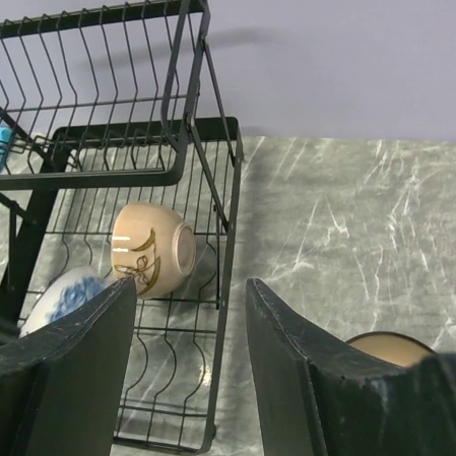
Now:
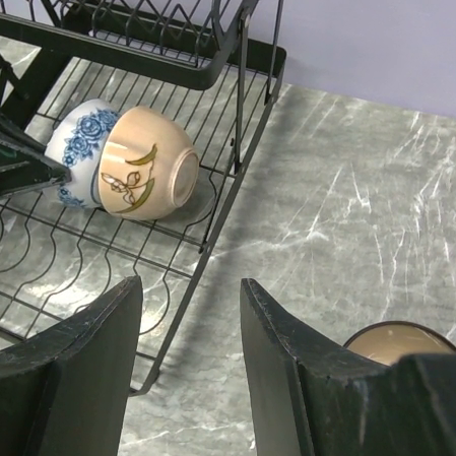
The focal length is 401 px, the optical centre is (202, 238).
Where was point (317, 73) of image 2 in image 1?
[283, 123]
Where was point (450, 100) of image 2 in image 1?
[405, 125]
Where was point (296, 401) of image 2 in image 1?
on the gripper
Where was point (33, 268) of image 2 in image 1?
hidden
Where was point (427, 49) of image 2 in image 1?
[368, 89]
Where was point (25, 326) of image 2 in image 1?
hidden
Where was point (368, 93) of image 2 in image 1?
[332, 132]
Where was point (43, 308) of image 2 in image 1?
hidden
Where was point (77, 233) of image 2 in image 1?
hidden
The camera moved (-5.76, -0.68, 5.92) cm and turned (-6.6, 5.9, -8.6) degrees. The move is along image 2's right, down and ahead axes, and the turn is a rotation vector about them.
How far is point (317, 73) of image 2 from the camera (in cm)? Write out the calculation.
In image 1: (283, 123)
Lens distortion: small
With the camera's turn undone = (283, 123) rotated by (6.6, -5.9, 8.6) degrees = (263, 85)
Parallax in x = 263 - 317 = -54 px
Pixels from centre = 263 - 202 = 61 px
Depth = (focal length * move right - pixels from centre * move ahead) / parallax = (401 * (-5.76) - 61 * 5.92) / (-54) = (-2309.76 - 361.12) / (-54) = -2670.88 / (-54) = 49.5 cm
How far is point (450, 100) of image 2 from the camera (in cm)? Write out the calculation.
In image 1: (405, 125)
Lens distortion: small
With the camera's turn undone = (405, 125) rotated by (6.6, -5.9, 8.6) degrees = (379, 109)
Parallax in x = 379 - 450 = -71 px
Pixels from centre = 379 - 202 = 177 px
Depth = (focal length * move right - pixels from centre * move ahead) / parallax = (401 * (-5.76) - 177 * 5.92) / (-71) = (-2309.76 - 1047.84) / (-71) = -3357.6 / (-71) = 47.3 cm
